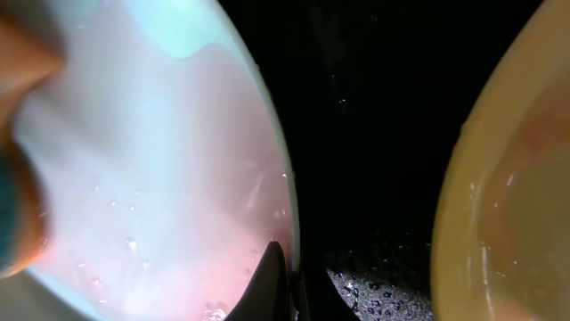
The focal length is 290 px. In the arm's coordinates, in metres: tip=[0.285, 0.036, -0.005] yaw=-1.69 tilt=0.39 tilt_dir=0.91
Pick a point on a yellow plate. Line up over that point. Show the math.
Yellow plate: pixel (516, 205)
Going straight down, the gripper lands at: (281, 265)
Gap right in the picture ≈ 0.061 m
Gap up in the picture ≈ 0.027 m
Picture right, in the arm's axes = (cos(yaw), sin(yaw)) = (cos(-1.69), sin(-1.69)) = (-0.119, -0.993)
Picture up, in the arm's axes = (-sin(yaw), cos(yaw)) = (0.993, -0.119)
Move = gap right × picture right + gap up × picture up = 0.061 × (-0.119, -0.993) + 0.027 × (0.993, -0.119) = (0.020, -0.064) m
New position = tip + move = (0.285, 0.036) + (0.020, -0.064) = (0.305, -0.028) m
Distance to move = √(0.020² + (-0.064)²) = 0.067 m
Lined up before moving (within 0.02 m)? 0.067 ≥ 0.02, so no
